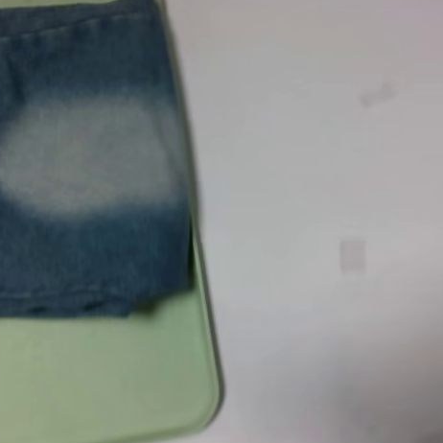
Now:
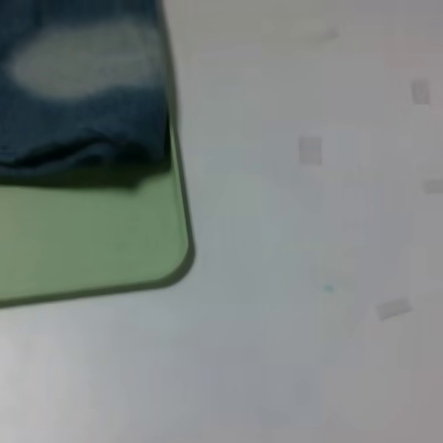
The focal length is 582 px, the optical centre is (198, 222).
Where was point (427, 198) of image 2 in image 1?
out of view
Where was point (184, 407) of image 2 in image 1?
out of view
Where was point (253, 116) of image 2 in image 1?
[303, 232]
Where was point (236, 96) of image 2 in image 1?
[280, 199]
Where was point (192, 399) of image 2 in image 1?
out of view
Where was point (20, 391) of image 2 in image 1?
out of view
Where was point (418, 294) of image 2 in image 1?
out of view
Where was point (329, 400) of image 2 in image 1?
out of view
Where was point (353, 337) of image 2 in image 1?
out of view
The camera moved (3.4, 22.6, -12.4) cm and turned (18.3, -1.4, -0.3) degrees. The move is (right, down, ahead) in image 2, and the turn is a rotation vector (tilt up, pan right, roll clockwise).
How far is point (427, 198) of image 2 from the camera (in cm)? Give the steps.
In image 1: out of view, so can't triangulate
Depth ≈ 46.1 cm
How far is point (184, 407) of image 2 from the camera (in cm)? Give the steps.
In image 1: out of view, so can't triangulate
Depth ≈ 39.0 cm
